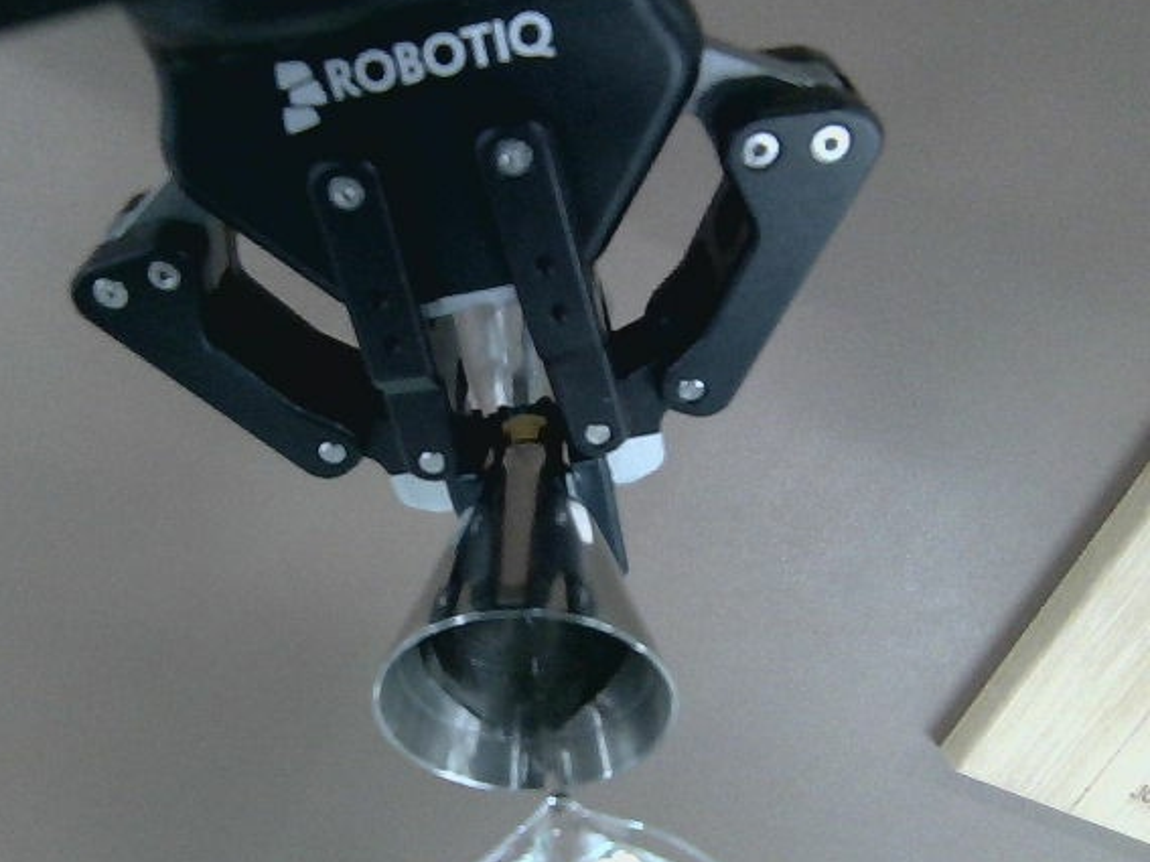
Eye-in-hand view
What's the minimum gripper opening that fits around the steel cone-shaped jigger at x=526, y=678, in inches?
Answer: The steel cone-shaped jigger at x=526, y=678 is roughly 2.0 in across.
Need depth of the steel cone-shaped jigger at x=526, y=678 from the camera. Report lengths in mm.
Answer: Along the camera's viewing axis, the steel cone-shaped jigger at x=526, y=678 is 177 mm out.
